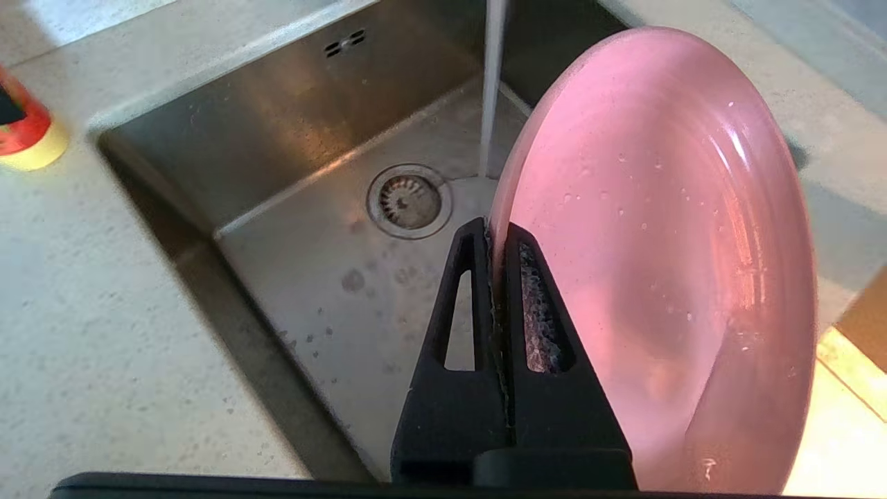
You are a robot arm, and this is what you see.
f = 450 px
Seen from the camera, the drain strainer at pixel (407, 196) lies at a depth of 60.3 cm.
The drain strainer at pixel (407, 196) is approximately 11.1 cm in width.
